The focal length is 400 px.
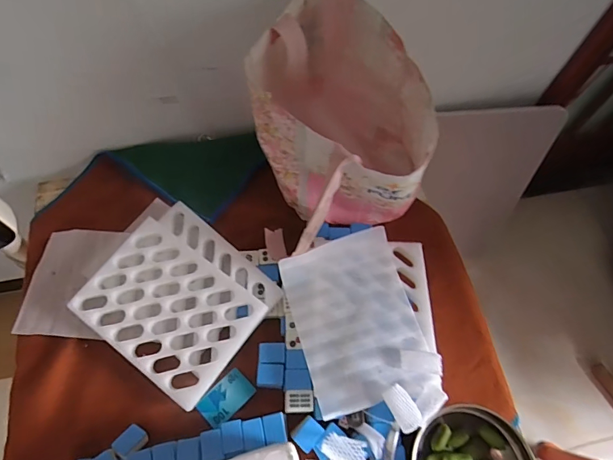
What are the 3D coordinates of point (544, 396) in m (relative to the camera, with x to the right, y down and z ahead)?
(0.826, 0.578, 1.394)

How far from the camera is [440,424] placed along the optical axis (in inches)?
25.80

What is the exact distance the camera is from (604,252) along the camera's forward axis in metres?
1.392

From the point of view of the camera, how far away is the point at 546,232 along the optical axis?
142.5cm

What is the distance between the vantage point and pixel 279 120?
571 millimetres

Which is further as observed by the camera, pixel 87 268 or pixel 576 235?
pixel 576 235

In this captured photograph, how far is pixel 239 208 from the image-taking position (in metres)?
0.843

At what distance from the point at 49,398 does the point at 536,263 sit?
152.6 centimetres

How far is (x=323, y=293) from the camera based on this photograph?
0.678 meters

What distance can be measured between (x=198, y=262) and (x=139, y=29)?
498 mm

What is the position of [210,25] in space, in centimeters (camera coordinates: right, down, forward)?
(-19.6, -41.8, 82.4)

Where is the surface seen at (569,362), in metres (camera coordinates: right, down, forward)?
(0.873, 0.438, 1.334)

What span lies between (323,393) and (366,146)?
50.8cm

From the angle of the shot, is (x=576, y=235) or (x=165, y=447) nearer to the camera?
(x=165, y=447)

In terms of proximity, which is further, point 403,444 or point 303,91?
point 303,91

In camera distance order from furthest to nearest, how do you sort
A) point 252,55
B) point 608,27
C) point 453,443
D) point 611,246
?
point 611,246
point 608,27
point 453,443
point 252,55

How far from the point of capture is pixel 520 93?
0.949 meters

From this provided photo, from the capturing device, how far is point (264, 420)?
2.046 ft

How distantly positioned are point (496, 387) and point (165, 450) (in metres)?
0.551

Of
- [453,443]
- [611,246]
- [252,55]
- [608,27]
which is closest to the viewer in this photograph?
[252,55]

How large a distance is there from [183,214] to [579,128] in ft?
3.587

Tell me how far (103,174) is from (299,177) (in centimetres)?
43.4

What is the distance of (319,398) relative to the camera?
0.606 m
